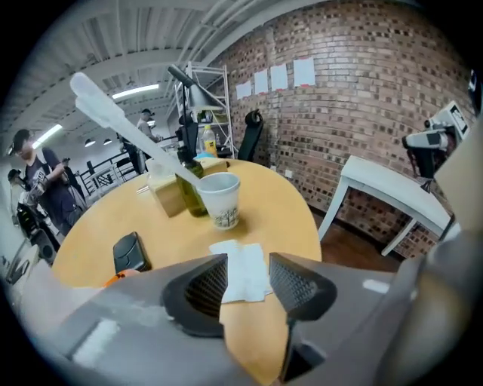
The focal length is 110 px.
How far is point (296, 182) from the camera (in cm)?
134.2
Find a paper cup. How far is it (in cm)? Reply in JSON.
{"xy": [225, 193], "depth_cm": 17.7}
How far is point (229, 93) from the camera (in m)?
1.525
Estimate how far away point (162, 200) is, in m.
0.246
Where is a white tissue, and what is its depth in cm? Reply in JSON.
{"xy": [249, 283], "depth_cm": 14.0}
